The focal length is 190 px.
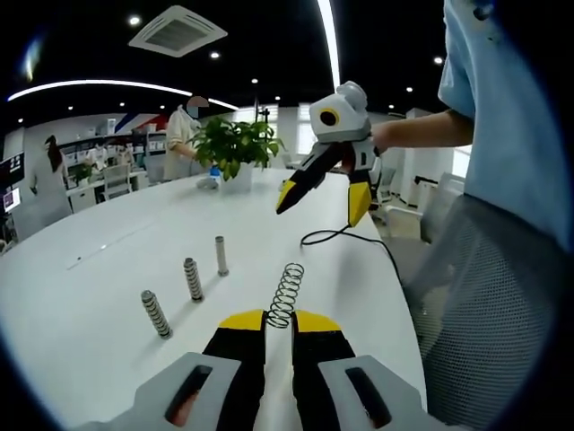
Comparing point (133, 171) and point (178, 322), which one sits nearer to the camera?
point (178, 322)

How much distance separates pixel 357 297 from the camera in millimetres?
220

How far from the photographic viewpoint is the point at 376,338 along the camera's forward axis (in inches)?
6.10

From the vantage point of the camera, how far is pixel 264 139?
2.350ft

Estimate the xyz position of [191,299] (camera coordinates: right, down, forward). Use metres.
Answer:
(-0.113, 0.095, 0.204)

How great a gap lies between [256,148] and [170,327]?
68.4cm

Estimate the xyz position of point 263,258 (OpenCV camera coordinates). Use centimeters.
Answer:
(-3.1, 5.8, 31.0)

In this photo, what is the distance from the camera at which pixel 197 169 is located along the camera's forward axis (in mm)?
1392

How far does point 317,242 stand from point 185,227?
304 mm

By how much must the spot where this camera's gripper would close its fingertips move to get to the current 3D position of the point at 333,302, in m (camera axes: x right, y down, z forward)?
(0.060, 0.039, 0.100)

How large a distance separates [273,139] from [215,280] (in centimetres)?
66.8

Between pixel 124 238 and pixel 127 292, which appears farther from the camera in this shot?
pixel 124 238

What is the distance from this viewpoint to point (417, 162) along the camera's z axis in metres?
3.289

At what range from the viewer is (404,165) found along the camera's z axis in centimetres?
385.2

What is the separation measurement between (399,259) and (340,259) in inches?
25.76

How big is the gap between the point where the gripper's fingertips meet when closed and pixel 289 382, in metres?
0.074

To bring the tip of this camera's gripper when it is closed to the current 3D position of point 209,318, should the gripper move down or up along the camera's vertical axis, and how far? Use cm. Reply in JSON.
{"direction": "down", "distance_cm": 4.6}

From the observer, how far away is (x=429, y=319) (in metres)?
0.174

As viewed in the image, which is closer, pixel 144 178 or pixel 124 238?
pixel 124 238

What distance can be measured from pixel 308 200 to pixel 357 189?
495 millimetres

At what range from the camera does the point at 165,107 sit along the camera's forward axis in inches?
163.81

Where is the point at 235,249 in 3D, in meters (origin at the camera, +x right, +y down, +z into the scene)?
(-0.084, 0.047, 0.332)

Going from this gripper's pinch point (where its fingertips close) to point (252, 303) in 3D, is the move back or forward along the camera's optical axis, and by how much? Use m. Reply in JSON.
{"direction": "forward", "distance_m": 0.095}

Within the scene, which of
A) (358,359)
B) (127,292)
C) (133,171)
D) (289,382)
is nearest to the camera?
(358,359)

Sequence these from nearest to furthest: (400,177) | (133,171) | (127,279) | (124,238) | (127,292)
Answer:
1. (127,292)
2. (127,279)
3. (124,238)
4. (133,171)
5. (400,177)

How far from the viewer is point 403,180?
3.949 m

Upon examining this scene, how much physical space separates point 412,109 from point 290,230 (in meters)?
4.755
